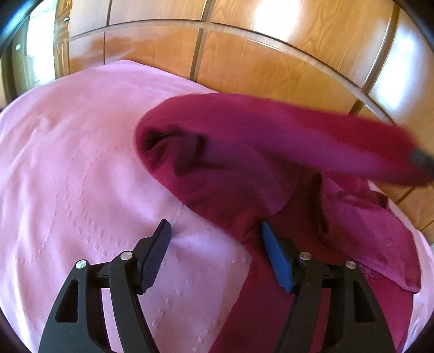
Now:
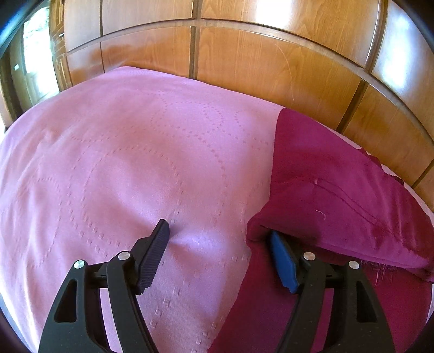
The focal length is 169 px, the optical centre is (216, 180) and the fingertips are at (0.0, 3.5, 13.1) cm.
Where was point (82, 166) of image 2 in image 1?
[81, 158]
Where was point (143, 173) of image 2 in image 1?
[145, 172]
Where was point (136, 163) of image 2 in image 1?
[138, 161]
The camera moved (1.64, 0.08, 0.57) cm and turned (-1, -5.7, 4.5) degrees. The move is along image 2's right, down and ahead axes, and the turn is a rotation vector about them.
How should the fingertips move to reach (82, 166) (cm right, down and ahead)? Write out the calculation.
Match in image 1: (81, 158)
Lens distortion: significant, but it mostly cancels in the depth
Corrected for the turn = (81, 158) rotated by (1, 5.7, -4.5) degrees = (105, 166)
Shift in x = 105 - 82 = 23 px
Pixels from centre = 105 - 216 = -111 px
Depth = (focal length × move right - pixels from centre × move ahead) / shift = (169 × 1.64 - (-111) × 0.57) / 23 = (277.16 - (-63.27)) / 23 = 340.43 / 23 = 14.8 cm
Right of the camera ≈ -15.3 cm
Down from the camera ≈ -1.7 cm
From the fingertips = (right, down, depth) - fingertips = (-15.3, -1.7, 14.8) - (0.0, 3.5, 13.1) = (-15.3, -5.2, 1.7) cm
Would the fingertips close on that exact spot? no
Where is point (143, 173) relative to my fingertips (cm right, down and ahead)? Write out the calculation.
Match in image 1: (145, 172)
Lens distortion: small
Corrected for the turn = (145, 172) rotated by (1, 5.7, -4.5) degrees = (163, 174)
Shift in x = 163 - 143 = 20 px
Pixels from centre = 163 - 216 = -53 px
Depth = (focal length × move right - pixels from centre × move ahead) / shift = (169 × 1.64 - (-53) × 0.57) / 20 = (277.16 - (-30.21)) / 20 = 307.37 / 20 = 15.4 cm
Right of the camera ≈ -7.1 cm
Down from the camera ≈ -0.7 cm
From the fingertips = (right, down, depth) - fingertips = (-7.1, -0.7, 15.4) - (0.0, 3.5, 13.1) = (-7.1, -4.2, 2.3) cm
Would the fingertips close on that exact spot? no
